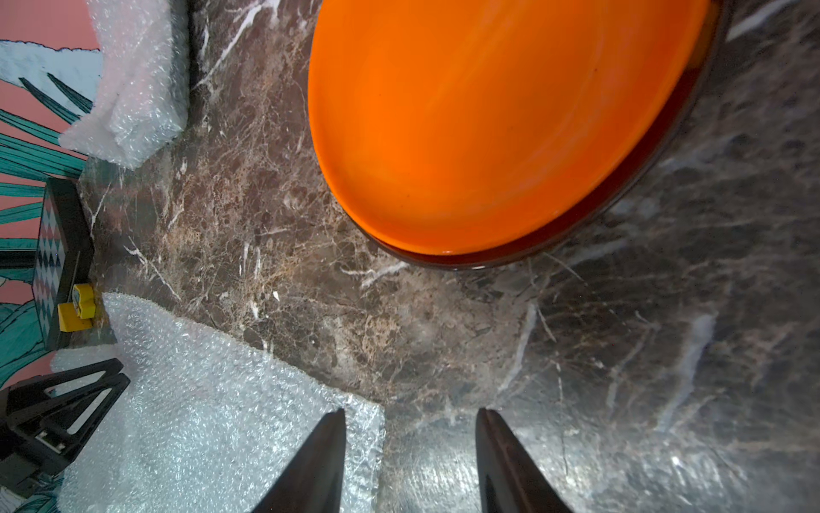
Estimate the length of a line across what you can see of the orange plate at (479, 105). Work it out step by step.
Actual size ~ 13.8 cm
Edges: (311, 127), (648, 127)
Size in pixels = 648 - 311 = 337 px
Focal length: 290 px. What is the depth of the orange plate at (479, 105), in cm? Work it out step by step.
Depth = focal length * actual size / size in pixels = 290 * 13.8 / 337 = 11.9 cm
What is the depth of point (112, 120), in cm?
25.9
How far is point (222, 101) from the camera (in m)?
0.240
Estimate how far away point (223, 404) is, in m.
0.262
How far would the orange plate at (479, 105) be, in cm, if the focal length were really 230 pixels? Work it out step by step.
Depth = focal length * actual size / size in pixels = 230 * 13.8 / 337 = 9.4 cm
